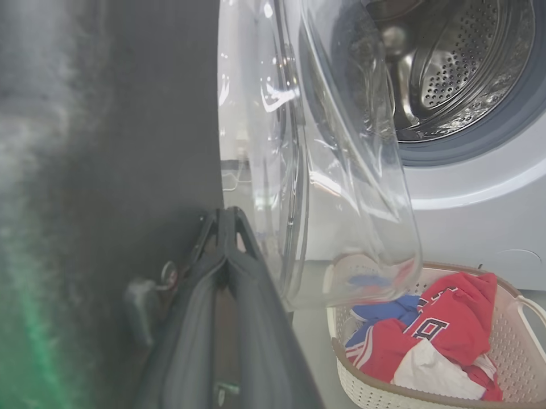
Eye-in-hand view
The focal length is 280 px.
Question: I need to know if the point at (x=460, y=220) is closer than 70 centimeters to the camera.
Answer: Yes

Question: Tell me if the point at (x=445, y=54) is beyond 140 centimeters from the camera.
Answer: No

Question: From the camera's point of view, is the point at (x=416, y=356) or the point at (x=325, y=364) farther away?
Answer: The point at (x=325, y=364)

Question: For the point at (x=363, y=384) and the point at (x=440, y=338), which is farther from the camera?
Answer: The point at (x=440, y=338)

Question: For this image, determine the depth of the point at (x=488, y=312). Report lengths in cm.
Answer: 49.2 centimeters

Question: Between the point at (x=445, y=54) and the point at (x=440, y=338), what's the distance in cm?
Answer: 68.2 centimeters

